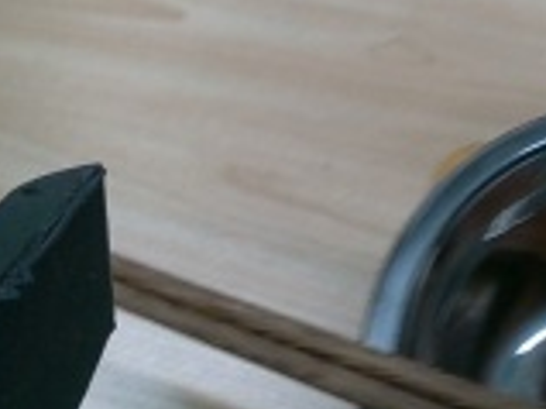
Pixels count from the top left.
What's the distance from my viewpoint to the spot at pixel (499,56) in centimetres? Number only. 23.1
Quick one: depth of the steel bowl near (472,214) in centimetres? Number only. 15.4
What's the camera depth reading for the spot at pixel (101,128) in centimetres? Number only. 22.9
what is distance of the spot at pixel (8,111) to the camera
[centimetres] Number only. 23.5
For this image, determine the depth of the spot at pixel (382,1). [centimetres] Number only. 24.5
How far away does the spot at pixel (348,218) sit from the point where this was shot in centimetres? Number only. 20.9
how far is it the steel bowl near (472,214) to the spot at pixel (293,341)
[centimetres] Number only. 4.7
